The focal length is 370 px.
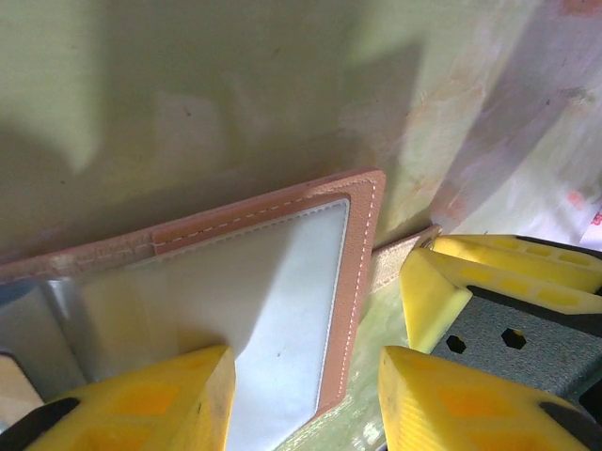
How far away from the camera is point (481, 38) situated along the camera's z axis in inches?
4.45

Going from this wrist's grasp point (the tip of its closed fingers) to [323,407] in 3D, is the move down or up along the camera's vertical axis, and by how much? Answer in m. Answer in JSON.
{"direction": "down", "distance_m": 0.045}

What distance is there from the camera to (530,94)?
15.7cm

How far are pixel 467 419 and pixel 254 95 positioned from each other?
70 millimetres

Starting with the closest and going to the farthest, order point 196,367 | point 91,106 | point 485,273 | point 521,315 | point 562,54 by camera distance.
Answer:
1. point 91,106
2. point 196,367
3. point 521,315
4. point 485,273
5. point 562,54

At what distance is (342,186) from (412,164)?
0.135 ft

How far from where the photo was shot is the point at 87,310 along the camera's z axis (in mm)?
67

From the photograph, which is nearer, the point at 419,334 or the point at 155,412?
the point at 155,412

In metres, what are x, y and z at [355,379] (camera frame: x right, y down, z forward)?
(0.027, 0.078, 0.186)

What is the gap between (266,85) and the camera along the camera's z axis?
74 mm

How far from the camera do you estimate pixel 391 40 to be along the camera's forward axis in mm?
90

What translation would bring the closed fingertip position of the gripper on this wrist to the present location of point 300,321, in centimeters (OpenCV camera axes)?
(-0.1, -0.1, 1.5)

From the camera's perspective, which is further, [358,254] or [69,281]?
[358,254]

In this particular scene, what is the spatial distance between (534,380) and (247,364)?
0.265 ft

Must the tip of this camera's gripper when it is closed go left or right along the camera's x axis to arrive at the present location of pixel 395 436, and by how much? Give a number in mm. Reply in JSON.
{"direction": "right", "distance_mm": 20}

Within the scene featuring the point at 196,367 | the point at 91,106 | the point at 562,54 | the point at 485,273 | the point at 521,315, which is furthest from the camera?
the point at 562,54

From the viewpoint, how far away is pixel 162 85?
61mm

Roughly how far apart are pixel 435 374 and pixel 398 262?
77 mm

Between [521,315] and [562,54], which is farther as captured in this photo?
[562,54]

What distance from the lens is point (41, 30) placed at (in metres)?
0.048

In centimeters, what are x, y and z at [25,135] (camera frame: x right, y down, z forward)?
(-3.9, -1.3, 5.2)

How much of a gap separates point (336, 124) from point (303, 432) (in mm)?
150

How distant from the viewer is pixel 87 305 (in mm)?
66

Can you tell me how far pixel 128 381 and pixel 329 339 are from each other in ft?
0.228

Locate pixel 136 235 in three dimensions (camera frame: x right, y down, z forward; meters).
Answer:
(-0.030, 0.002, 0.067)

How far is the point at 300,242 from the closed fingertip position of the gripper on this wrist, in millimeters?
25

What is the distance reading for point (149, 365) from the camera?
0.082 meters
